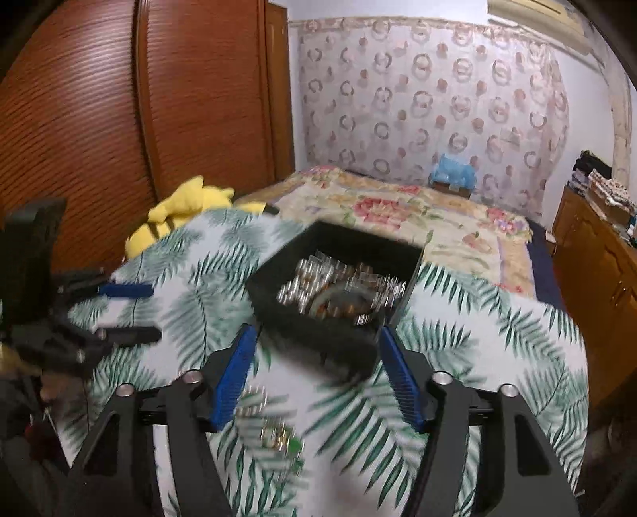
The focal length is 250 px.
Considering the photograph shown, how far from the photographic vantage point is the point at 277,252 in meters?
0.238

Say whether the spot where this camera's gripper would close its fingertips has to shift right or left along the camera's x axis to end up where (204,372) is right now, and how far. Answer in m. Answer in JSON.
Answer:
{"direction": "left", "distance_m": 0.042}

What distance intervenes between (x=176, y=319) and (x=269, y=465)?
193 millimetres

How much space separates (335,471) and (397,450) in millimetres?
48

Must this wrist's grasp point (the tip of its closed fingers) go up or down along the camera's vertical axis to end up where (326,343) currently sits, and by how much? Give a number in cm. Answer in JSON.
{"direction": "down", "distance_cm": 2.2}

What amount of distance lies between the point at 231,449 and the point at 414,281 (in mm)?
215

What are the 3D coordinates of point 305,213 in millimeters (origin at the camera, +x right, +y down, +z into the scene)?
(-49, -239, 1052)

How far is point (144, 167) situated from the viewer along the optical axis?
2.430 feet

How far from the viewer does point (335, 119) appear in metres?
1.884

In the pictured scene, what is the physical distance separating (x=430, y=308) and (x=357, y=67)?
2.123m

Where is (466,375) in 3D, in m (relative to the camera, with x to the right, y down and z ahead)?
(0.134, 0.096, 0.175)

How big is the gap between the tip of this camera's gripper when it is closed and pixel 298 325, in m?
0.067

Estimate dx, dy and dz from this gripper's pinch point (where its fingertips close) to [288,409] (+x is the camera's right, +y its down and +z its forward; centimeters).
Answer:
(-2.4, 7.6, 4.2)

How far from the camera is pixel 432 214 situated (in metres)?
1.038

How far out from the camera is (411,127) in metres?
1.609

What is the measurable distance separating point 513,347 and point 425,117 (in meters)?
1.933

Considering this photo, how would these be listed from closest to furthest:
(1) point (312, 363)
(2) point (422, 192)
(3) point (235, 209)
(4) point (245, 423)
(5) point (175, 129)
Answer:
(4) point (245, 423) → (1) point (312, 363) → (3) point (235, 209) → (5) point (175, 129) → (2) point (422, 192)

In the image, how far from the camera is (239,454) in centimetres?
14.0

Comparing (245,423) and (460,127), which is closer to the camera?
(245,423)

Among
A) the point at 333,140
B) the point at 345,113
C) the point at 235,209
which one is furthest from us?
the point at 333,140

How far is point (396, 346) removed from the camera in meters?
0.099

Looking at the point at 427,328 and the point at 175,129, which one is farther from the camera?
the point at 175,129

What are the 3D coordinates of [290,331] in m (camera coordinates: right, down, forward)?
(-0.024, 0.056, 0.213)

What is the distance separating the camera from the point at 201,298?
274 mm

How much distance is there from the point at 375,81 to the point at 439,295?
2.016 m

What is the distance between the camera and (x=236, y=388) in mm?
83
